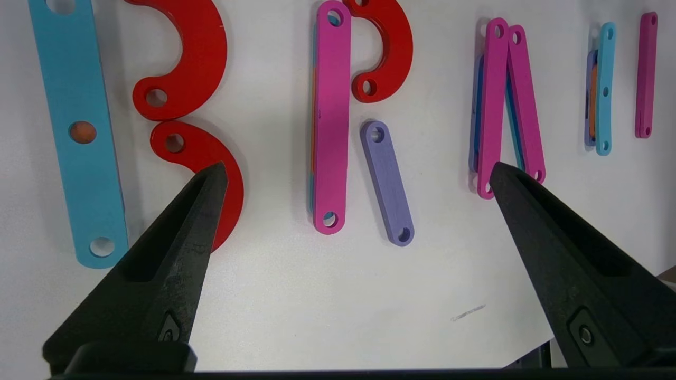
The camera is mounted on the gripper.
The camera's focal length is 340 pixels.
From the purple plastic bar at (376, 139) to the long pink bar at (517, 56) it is 0.135 m.
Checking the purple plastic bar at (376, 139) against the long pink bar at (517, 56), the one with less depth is the purple plastic bar.
